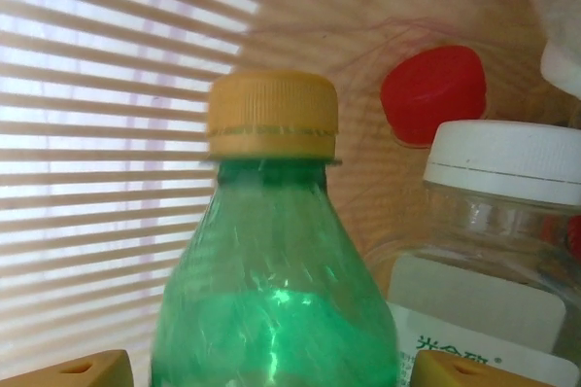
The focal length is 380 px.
If they were exactly equal in size, which would fill less of the frame: the red cap @ (x=434, y=92) or the green bottle @ (x=272, y=311)?
=> The red cap
If the red cap @ (x=434, y=92) were perfectly sharp in this shot, would any blur on the green bottle @ (x=272, y=311) come from it being behind the focus or in front of the focus?
=> In front of the focus
To stop the green bottle @ (x=272, y=311) from being pushed sideways into the red cap @ (x=434, y=92), which side of the green bottle @ (x=272, y=311) should a stopper go on, left or right, as the camera sees it?
=> Right
To protect a centred gripper from the red cap @ (x=434, y=92), on which side should a bumper pad go, right or left?
=> Right
